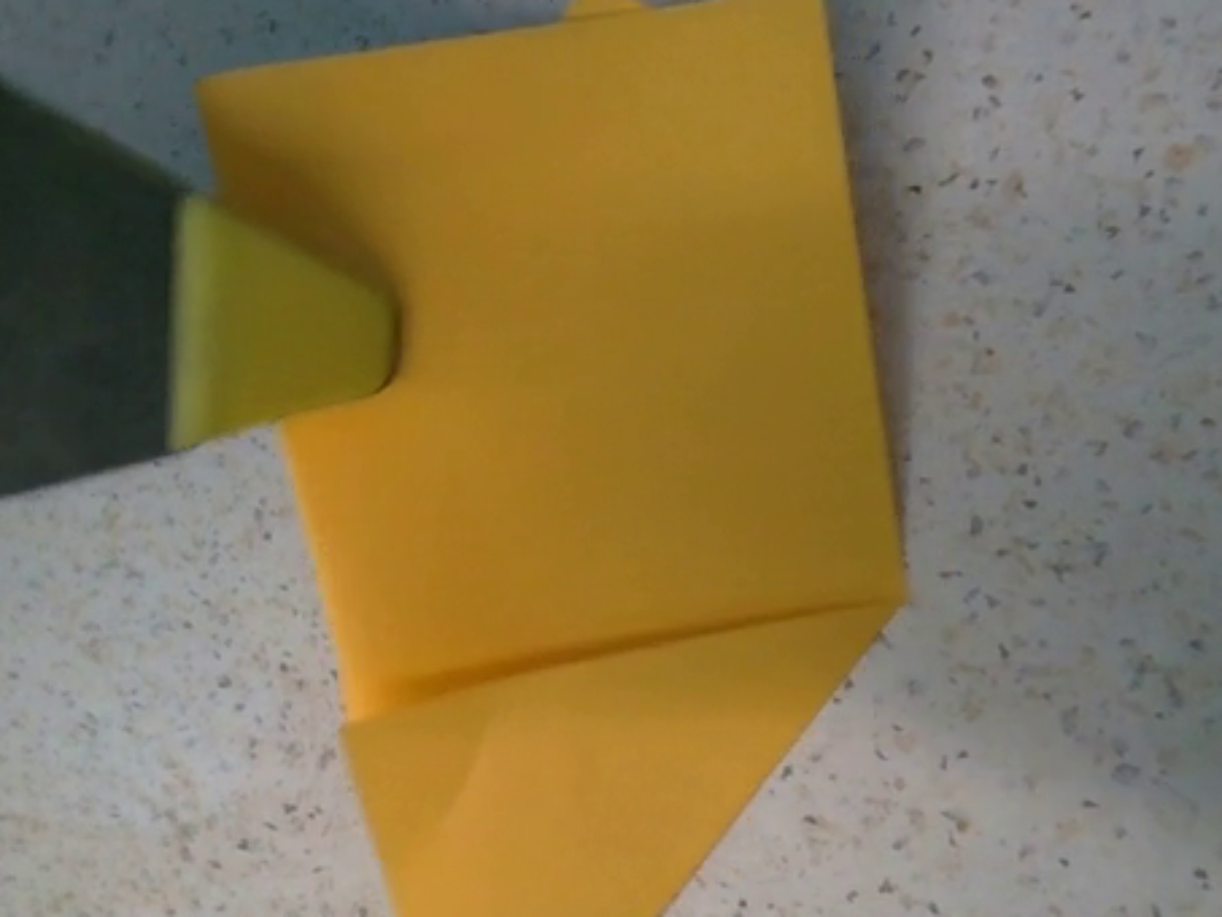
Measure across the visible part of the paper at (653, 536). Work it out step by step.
Actual span ≈ 9.7 cm
Edges: (327, 611), (887, 483)
Span in the image = √((887 - 327)² + (611 - 483)²) = 574 px
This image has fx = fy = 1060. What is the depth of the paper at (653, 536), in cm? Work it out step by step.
Depth = focal length · actual span / span in the image = 1060 · 9.7 / 574 = 17.9 cm
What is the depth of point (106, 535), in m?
0.288
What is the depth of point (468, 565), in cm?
17.9
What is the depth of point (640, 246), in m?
0.172
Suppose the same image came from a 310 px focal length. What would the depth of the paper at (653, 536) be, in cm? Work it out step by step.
Depth = focal length · actual span / span in the image = 310 · 9.7 / 574 = 5.2 cm
